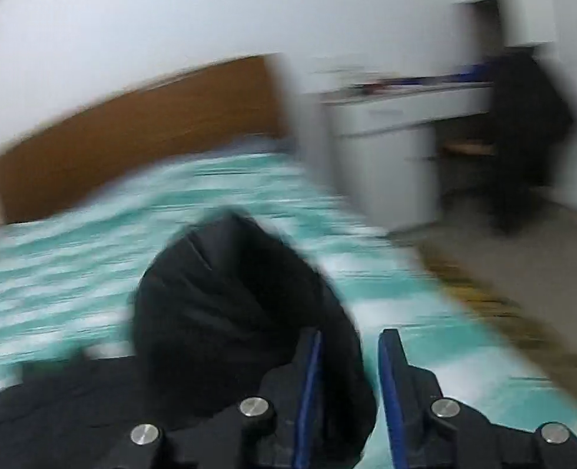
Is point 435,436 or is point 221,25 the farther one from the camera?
point 221,25
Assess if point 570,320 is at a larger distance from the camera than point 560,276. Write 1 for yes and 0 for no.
0
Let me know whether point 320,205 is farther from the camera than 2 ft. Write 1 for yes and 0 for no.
1
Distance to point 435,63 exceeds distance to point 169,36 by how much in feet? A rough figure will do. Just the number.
1
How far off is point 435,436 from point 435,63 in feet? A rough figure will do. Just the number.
8
